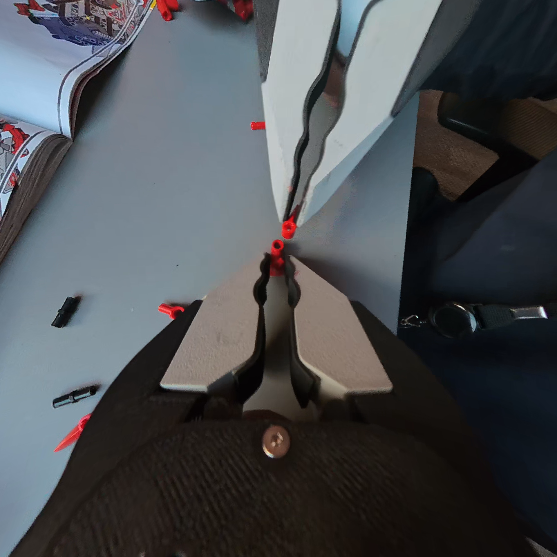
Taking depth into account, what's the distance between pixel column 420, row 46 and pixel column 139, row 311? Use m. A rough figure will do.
About 0.18 meters apart.
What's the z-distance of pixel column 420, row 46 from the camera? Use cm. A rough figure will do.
That's 9 centimeters.
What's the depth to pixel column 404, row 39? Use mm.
Maybe 93 millimeters.
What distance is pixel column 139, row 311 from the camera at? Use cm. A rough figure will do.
It's 13 centimeters away.
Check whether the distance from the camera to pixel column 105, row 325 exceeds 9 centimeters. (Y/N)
Y
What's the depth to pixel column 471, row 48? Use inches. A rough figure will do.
About 8 inches from the camera.
